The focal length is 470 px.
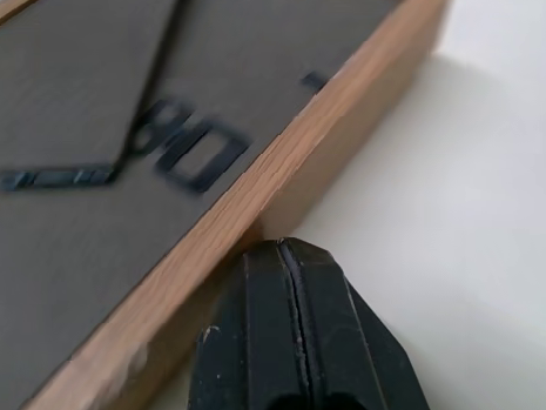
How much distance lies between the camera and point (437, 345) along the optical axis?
0.101 meters

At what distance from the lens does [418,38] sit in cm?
12.0

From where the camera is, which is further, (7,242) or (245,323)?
(7,242)

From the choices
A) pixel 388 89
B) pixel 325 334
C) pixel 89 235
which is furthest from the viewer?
pixel 388 89

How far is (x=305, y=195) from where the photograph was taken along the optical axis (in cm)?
10.8

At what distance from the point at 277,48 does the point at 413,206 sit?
5.2 cm

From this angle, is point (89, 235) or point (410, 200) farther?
point (410, 200)

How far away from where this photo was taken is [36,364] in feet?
0.247

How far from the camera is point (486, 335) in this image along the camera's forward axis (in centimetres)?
10.2

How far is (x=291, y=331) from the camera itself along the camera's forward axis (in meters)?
0.065

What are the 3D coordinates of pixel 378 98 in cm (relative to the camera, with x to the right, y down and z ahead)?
(2.6, -2.6, 11.6)

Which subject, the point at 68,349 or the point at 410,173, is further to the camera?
the point at 410,173

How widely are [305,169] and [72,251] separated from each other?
5.1cm

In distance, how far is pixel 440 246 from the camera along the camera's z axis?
0.372 ft

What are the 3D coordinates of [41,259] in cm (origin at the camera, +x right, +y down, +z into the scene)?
(-4.6, 1.1, 8.8)

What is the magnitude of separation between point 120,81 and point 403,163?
0.077 metres

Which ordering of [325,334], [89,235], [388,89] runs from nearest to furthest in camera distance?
[325,334], [89,235], [388,89]

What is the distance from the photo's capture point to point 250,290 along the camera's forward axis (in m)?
0.072

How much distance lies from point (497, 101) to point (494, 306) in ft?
0.209

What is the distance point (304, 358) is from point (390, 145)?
0.085 metres

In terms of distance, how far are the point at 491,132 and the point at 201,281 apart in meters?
0.094

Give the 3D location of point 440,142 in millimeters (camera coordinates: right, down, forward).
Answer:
(46, -17, 131)

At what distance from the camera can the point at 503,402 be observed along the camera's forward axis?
0.095 meters
